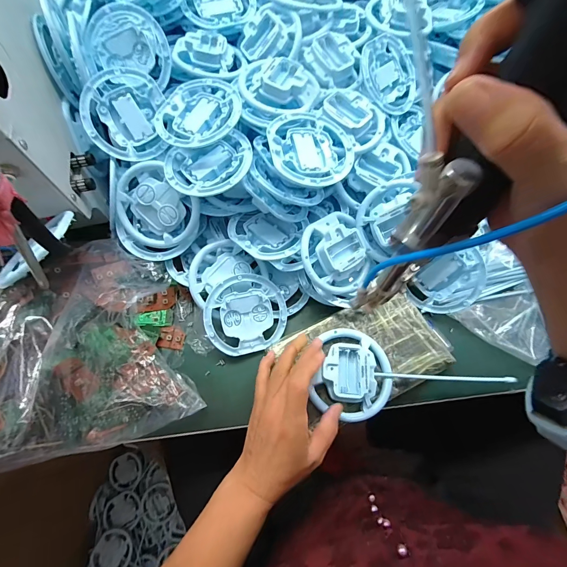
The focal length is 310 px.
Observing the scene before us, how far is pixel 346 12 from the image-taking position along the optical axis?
1.466ft

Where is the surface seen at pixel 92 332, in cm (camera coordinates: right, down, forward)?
(-23.2, 6.0, 37.5)

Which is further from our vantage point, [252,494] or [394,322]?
[394,322]

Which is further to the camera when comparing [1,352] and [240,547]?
[1,352]

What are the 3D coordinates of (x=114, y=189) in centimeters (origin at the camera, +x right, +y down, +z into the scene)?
(-21.3, -11.9, 38.9)

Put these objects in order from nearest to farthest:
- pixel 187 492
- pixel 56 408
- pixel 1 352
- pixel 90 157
1. pixel 1 352
2. pixel 56 408
3. pixel 90 157
4. pixel 187 492

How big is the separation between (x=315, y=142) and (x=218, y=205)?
0.146 meters

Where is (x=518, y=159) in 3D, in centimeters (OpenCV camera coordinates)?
(8.7, -4.6, 11.5)

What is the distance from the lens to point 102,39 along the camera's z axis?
37.6 centimetres

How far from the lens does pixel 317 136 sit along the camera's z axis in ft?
1.234

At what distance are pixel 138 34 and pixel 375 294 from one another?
0.417m

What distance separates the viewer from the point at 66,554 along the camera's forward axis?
0.762 meters

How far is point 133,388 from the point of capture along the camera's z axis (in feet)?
1.135

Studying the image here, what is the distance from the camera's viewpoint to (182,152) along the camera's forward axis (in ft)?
1.258

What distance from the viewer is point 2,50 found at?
0.297m

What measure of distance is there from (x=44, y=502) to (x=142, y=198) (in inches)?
31.44

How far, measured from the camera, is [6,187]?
205mm

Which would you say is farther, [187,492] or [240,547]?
[187,492]

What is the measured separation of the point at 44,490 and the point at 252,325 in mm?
746

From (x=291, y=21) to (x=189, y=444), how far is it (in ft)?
2.008

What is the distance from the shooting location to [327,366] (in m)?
0.354

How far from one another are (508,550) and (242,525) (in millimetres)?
203

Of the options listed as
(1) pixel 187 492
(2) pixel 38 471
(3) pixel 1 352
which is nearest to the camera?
(3) pixel 1 352
